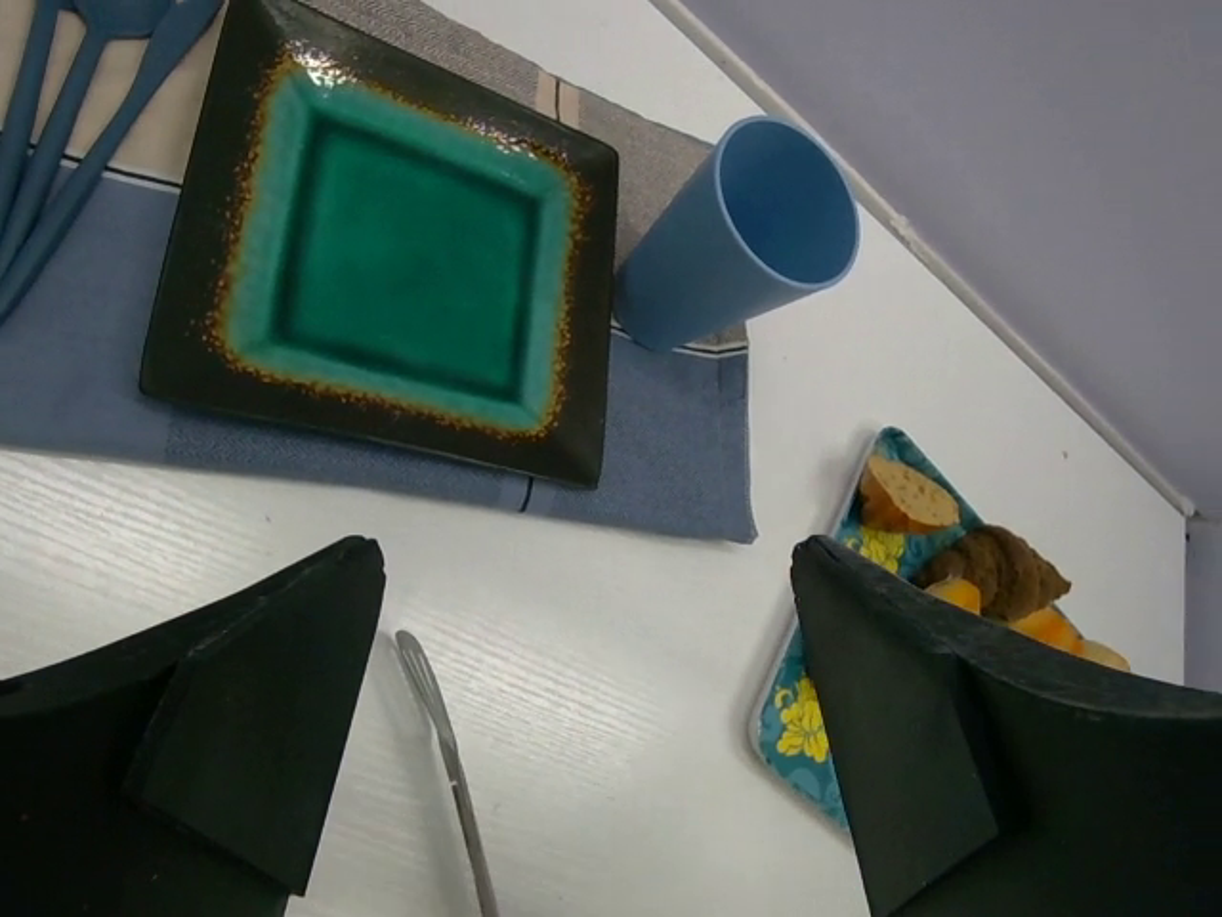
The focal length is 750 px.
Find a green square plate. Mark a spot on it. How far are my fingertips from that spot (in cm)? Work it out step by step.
Where the fingertips would meet: pixel (586, 550), depth: about 14.9 cm
Green square plate: pixel (392, 253), depth: about 35.7 cm
Forward = object depth - fingertip depth = 35.7 - 14.9 = 20.8 cm
Right of the fingertips: about -10.2 cm
Down from the fingertips: about -12.0 cm
Distance = sqrt(forward^2 + right^2 + down^2) = sqrt(20.8^2 + (-10.2)^2 + (-12.0)^2) = 26.1 cm
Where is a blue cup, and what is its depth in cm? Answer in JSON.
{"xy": [718, 237], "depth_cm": 33.3}
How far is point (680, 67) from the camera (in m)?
0.518
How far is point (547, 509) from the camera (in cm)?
37.6
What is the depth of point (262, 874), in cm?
10.0
